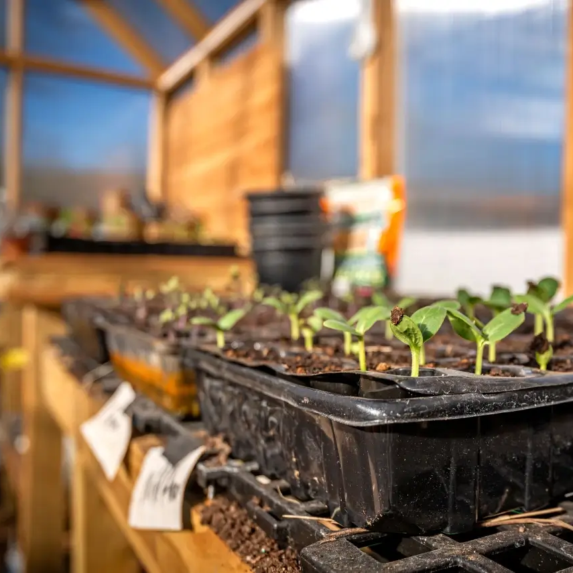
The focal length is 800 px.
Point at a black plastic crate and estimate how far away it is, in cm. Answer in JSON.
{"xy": [135, 248], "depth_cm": 236.3}
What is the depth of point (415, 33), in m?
2.274
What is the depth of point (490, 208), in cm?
202.9
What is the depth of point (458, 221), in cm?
212.6
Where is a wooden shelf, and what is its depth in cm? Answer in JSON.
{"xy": [104, 273], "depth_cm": 229.7}
